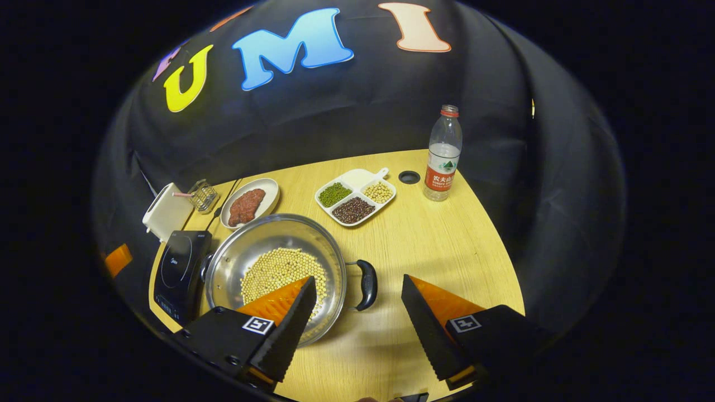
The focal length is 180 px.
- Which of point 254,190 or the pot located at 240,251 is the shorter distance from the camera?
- The pot located at 240,251.
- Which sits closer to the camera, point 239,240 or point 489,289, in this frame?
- Point 489,289.
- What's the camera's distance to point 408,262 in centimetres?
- 28.5 cm.
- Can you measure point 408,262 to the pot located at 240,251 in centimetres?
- 33.6 cm.
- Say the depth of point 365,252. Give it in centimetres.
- 31.7 cm.
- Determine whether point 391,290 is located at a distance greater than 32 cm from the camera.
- Nope.
